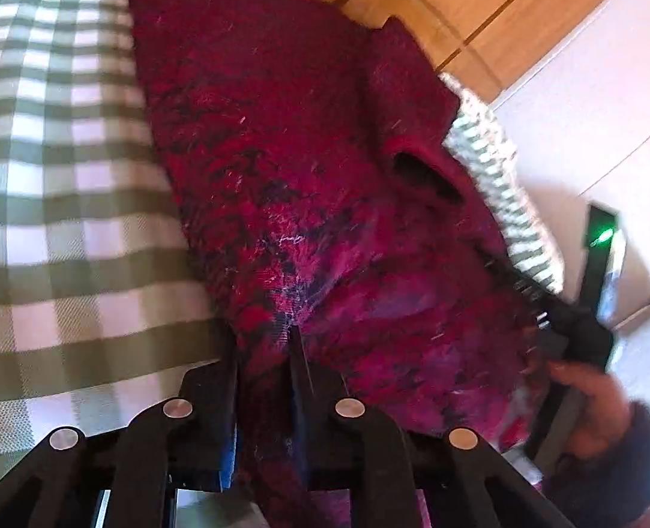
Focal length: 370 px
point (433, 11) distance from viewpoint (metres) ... 0.60
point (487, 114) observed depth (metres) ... 0.87
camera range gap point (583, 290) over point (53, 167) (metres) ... 0.12
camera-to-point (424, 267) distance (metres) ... 0.19
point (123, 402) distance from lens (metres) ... 0.09
